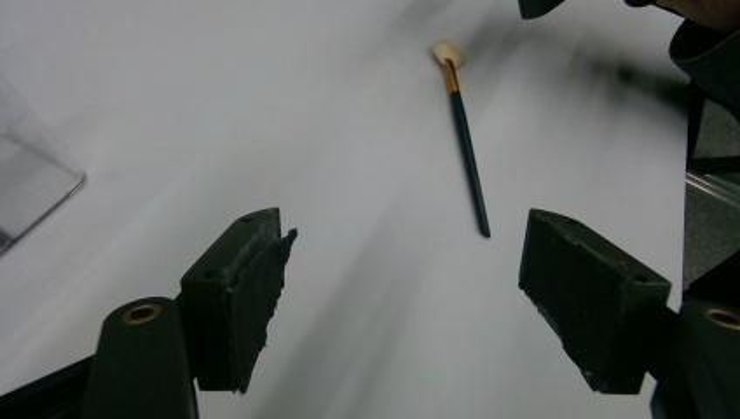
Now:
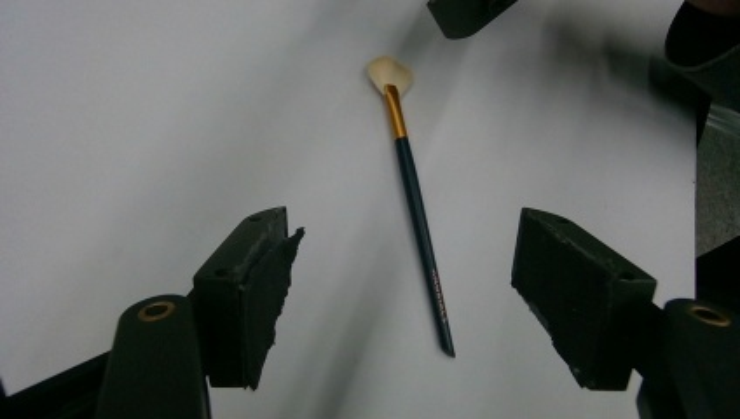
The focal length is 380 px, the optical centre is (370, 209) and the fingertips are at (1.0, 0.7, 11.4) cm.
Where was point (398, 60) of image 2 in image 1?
[456, 45]
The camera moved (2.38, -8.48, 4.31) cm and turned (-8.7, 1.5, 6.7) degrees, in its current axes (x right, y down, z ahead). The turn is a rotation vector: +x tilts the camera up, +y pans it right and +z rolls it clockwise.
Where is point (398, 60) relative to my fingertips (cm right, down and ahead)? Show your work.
Same point in image 1: (456, 45)
Lens distortion: small
Without the rotation = (456, 45) rotated by (8.7, -1.5, -6.7) degrees = (428, -37)
Parallax in y = -37 - 60 = -97 px
Pixels from centre = -37 - 209 = -246 px
Depth = (focal length * move down - pixels from centre * move ahead) / parallax = (380 * (-8.48) - (-246) * 4.31) / (-97) = (-3222.4 - (-1060.26)) / (-97) = -2162.14 / (-97) = 22.3 cm
Right of the camera = (x - centre x) * depth / focal length = (398 - 370) * 22.3 / 380 = 1.6 cm
Down from the camera = (y - centre y) * depth / focal length = (60 - 209) * 22.3 / 380 = -8.7 cm
Offset = (right, down, depth) - fingertips = (1.6, -8.7, 22.3) - (1.0, 0.7, 11.4) = (0.6, -9.4, 10.9) cm
Is that point where the fingertips would close? no
